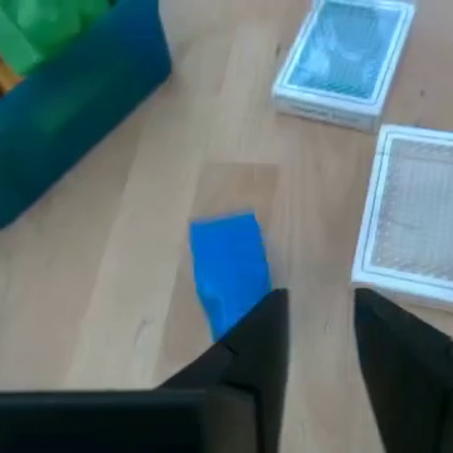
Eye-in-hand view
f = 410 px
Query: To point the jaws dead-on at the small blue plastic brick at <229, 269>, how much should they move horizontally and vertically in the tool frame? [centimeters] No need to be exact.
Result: 3 left; 2 down
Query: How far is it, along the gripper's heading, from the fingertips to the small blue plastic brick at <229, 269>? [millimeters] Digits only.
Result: 62
